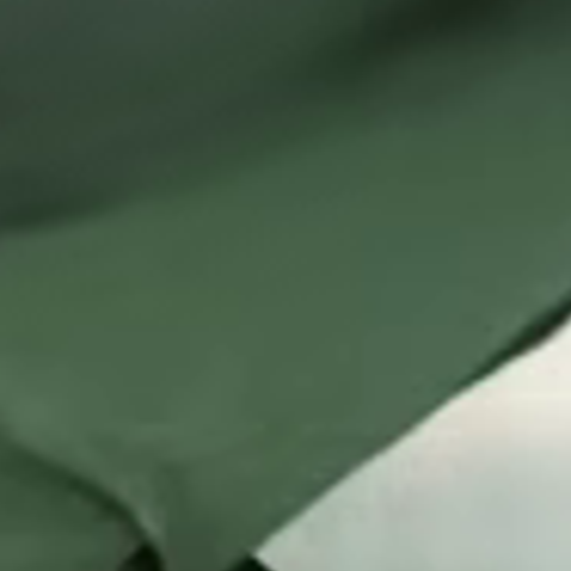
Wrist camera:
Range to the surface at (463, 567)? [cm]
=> 42.5 centimeters.
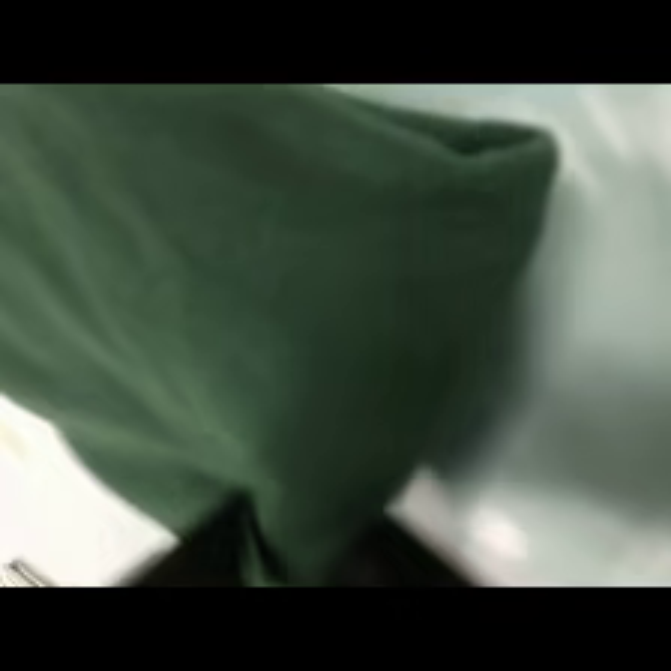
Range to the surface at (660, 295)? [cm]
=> 10.6 centimeters.
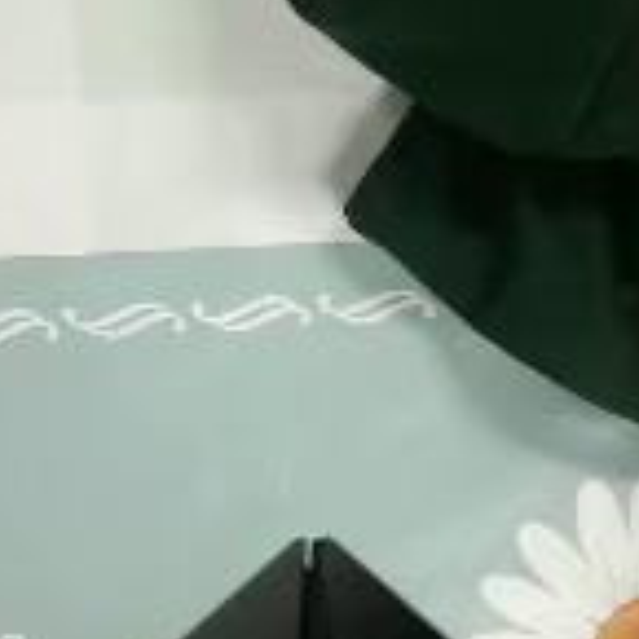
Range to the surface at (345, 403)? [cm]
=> 30.4 centimeters.
